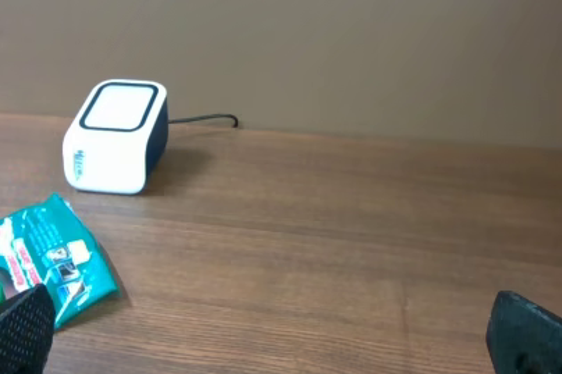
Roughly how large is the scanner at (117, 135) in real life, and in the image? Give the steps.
True size ~ 10.3 cm
Edge pixels: (67, 132), (166, 139)
Size in the image = sqrt((166 - 67)**2 + (139 - 132)**2) = 99 px
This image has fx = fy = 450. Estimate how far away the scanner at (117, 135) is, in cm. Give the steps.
Distance from the camera = focal length * true size / size in the image = 450 * 10.3 / 99 = 46.8 cm
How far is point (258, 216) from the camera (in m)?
0.449
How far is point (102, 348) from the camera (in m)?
0.303
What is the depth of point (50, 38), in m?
0.614
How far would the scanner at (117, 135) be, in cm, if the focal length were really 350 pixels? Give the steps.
Distance from the camera = focal length * true size / size in the image = 350 * 10.3 / 99 = 36.4 cm
